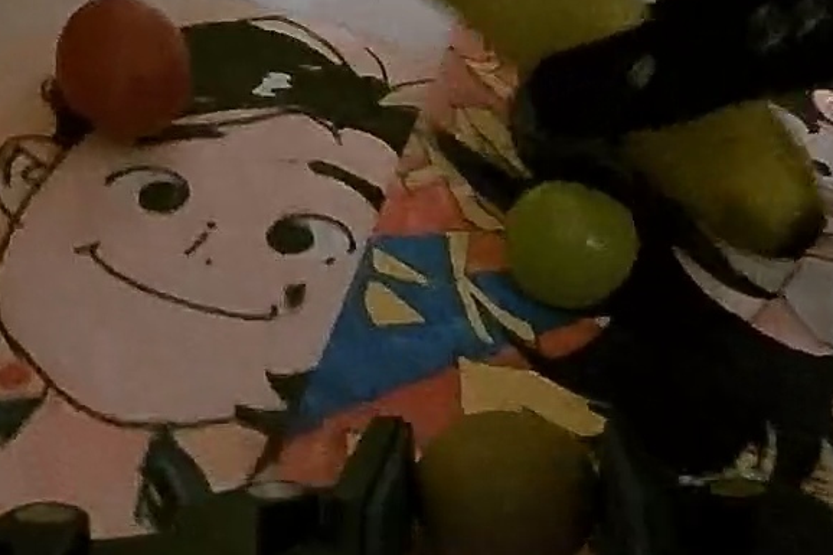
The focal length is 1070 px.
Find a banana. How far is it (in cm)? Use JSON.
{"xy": [729, 167], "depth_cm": 21.3}
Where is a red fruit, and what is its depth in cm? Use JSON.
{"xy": [121, 56], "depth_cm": 20.9}
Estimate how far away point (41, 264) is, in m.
0.190
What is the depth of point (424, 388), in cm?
18.9
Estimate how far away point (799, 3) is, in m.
0.149
